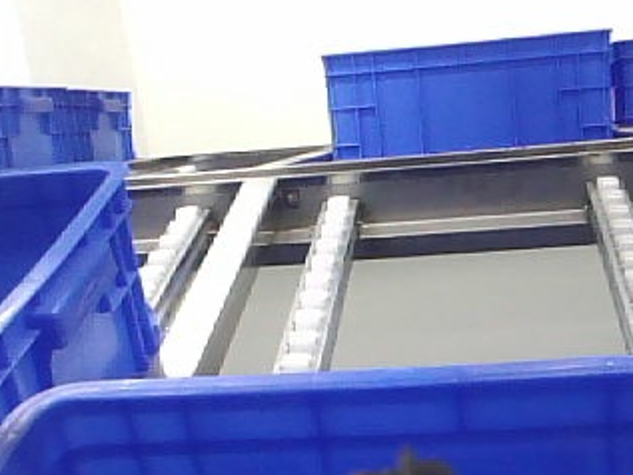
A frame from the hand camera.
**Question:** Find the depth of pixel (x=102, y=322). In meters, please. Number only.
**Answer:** 0.73

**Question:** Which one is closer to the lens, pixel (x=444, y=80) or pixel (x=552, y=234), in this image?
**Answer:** pixel (x=552, y=234)

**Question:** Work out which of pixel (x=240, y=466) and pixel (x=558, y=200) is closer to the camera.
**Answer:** pixel (x=240, y=466)

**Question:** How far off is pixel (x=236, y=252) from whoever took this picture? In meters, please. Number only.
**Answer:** 1.00

